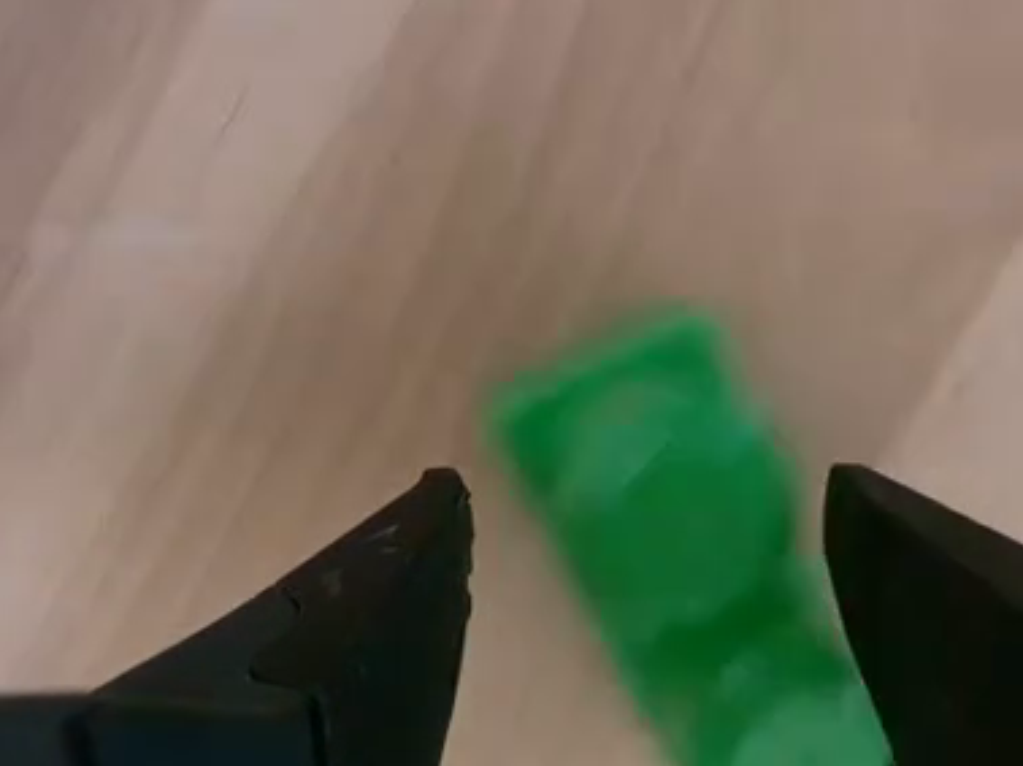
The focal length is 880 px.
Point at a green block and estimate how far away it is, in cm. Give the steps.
Position in the image: (640, 442)
Endpoints: (604, 638), (794, 539)
Size in pixels = sqrt((794 - 604)^2 + (638 - 539)^2) = 214 px
True size ≈ 3.0 cm
Distance = focal length * true size / size in pixels = 880 * 3.0 / 214 = 12.3 cm
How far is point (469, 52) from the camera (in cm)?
12.2
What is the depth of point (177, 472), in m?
0.127
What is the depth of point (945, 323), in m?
0.141
